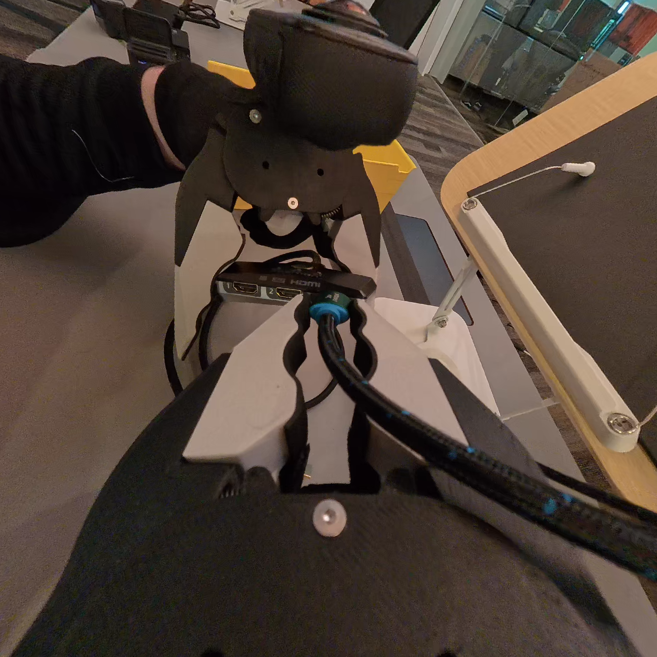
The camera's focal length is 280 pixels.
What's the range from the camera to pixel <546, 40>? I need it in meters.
3.542

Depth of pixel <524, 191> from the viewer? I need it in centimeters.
24.3

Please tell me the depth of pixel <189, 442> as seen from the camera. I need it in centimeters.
6.6

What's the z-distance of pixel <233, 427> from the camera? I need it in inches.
2.7

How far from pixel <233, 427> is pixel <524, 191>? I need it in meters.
0.300

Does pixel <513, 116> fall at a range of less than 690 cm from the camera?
yep

